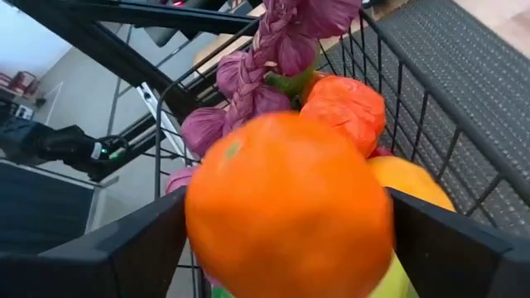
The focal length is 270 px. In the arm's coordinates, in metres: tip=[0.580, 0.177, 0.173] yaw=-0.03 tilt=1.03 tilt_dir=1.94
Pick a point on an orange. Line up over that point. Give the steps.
Orange: at (289, 206)
Going straight down, the gripper lands at: (288, 197)
Error right in the image ≈ 0.014 m
Error up in the image ≈ -0.016 m
Image right, in the arm's axes = (cos(yaw), sin(yaw)) = (cos(-0.03), sin(-0.03)) = (1.000, -0.030)
Image up, in the arm's axes = (-sin(yaw), cos(yaw)) = (0.030, 1.000)
Move = error right * image right + error up * image up = 0.014 * (1.000, -0.030) + (-0.016) * (0.030, 1.000) = (0.014, -0.016) m
Goal = tip + move = (0.580, 0.177) + (0.014, -0.016) = (0.594, 0.161) m
Distance to move = sqrt(0.014^2 + (-0.016)^2) = 0.021 m
Lined up before the move (within 0.02 m)? 0.021 >= 0.02, so no
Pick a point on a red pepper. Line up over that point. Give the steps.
Red pepper: at (348, 112)
Going straight down, the gripper lands at: (288, 197)
Error right in the image ≈ 0.021 m
Error up in the image ≈ 0.067 m
Image right, in the arm's axes = (cos(yaw), sin(yaw)) = (cos(-0.03), sin(-0.03)) = (1.000, -0.030)
Image up, in the arm's axes = (-sin(yaw), cos(yaw)) = (0.030, 1.000)
Move = error right * image right + error up * image up = 0.021 * (1.000, -0.030) + 0.067 * (0.030, 1.000) = (0.023, 0.066) m
Goal = tip + move = (0.580, 0.177) + (0.023, 0.066) = (0.603, 0.243) m
Distance to move = sqrt(0.023^2 + 0.066^2) = 0.070 m
Lined up before the move (within 0.02 m)? 0.070 >= 0.02, so no
